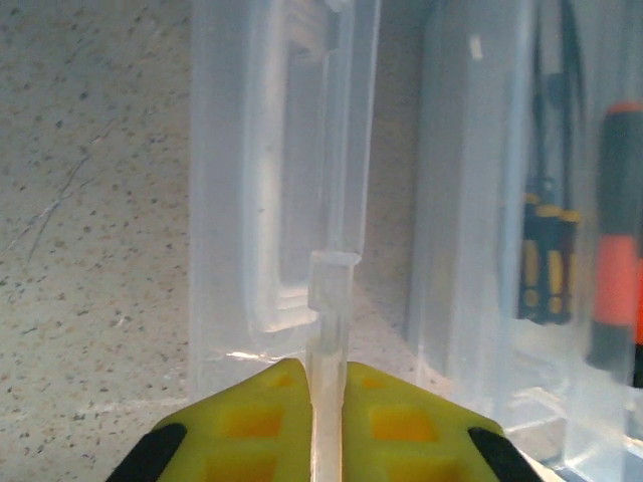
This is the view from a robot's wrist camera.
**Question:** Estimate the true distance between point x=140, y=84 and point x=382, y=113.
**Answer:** Around 14.9cm

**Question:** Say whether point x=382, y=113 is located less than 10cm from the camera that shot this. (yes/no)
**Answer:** No

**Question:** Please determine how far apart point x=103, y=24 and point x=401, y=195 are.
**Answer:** Around 20.0cm

